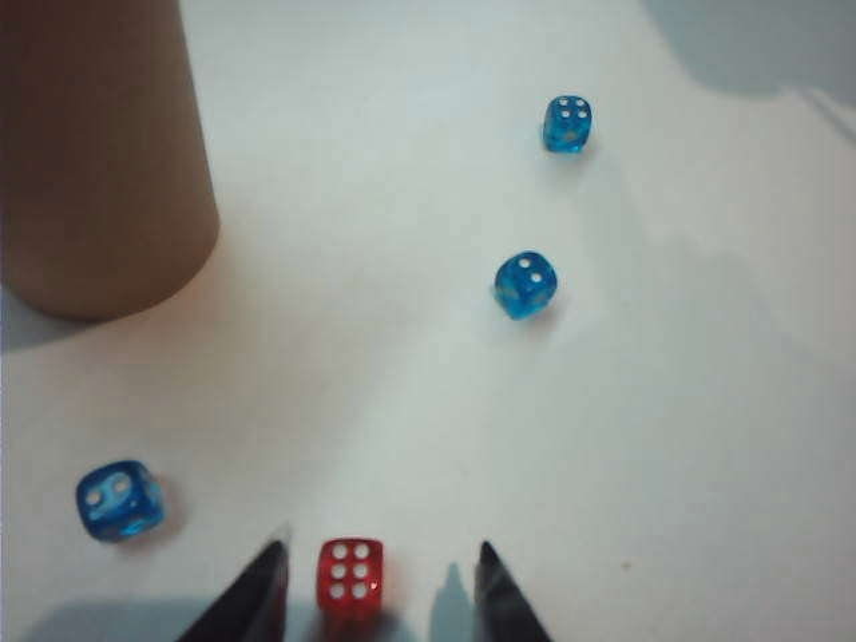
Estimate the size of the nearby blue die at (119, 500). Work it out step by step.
Actual size ~ 1.5 cm
Opposite edges: (106, 466), (133, 537)
Apparent size = sqrt((133 - 106)**2 + (537 - 466)**2) = 76 px
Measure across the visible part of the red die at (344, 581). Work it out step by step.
Actual size ~ 1.2 cm
Opposite edges: (316, 581), (383, 581)
Apparent size = 383 - 316 = 67 px
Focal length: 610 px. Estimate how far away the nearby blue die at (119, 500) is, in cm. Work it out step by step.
Depth = focal length * actual size / apparent size = 610 * 1.5 / 76 = 12.0 cm
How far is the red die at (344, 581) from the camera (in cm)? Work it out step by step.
Depth = focal length * actual size / apparent size = 610 * 1.2 / 67 = 10.9 cm
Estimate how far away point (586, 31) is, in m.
0.213
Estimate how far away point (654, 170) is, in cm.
18.2
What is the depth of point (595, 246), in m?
0.166
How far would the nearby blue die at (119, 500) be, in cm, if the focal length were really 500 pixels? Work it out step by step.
Depth = focal length * actual size / apparent size = 500 * 1.5 / 76 = 9.9 cm
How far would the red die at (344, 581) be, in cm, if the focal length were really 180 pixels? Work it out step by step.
Depth = focal length * actual size / apparent size = 180 * 1.2 / 67 = 3.2 cm
